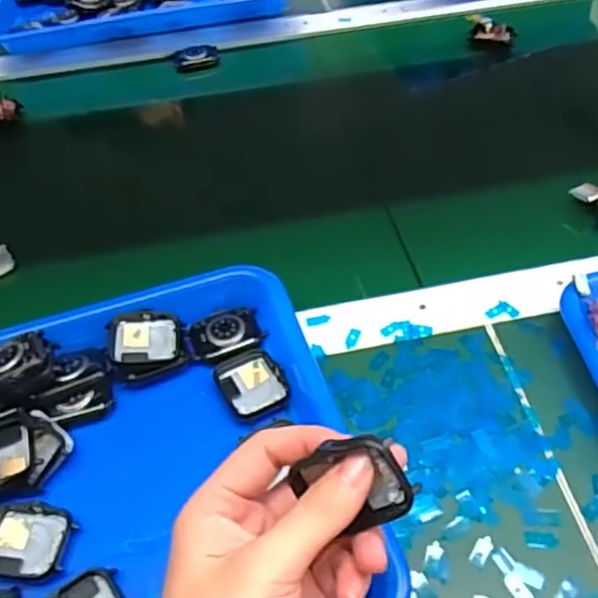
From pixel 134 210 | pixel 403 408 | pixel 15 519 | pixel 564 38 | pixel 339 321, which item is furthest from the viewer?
pixel 134 210

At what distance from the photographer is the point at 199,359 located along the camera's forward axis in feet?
1.384

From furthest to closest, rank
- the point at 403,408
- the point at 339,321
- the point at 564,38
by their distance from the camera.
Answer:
the point at 564,38 → the point at 339,321 → the point at 403,408

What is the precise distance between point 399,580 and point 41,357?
0.776ft

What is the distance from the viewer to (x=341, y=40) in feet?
2.628

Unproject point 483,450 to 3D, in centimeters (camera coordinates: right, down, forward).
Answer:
(10.5, 8.6, 37.3)

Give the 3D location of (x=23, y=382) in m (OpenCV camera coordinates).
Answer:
(-0.159, 0.049, 0.395)

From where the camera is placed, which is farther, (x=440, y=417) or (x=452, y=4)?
(x=452, y=4)

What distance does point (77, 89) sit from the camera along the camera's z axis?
0.809m

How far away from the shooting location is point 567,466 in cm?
36.4

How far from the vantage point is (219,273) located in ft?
1.440

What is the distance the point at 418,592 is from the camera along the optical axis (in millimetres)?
329

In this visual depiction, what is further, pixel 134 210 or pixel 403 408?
pixel 134 210

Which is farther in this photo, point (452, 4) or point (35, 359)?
point (452, 4)

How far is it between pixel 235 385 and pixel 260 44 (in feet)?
1.480

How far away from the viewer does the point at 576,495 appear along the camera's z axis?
353mm

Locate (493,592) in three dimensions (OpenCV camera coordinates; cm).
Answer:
(9.7, 14.6, 32.5)

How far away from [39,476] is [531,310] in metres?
0.318

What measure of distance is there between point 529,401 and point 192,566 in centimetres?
23.2

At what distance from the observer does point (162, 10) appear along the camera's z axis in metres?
0.705

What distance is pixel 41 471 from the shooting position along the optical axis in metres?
0.376

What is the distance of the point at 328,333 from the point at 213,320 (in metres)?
0.076

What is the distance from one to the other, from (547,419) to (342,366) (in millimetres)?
127
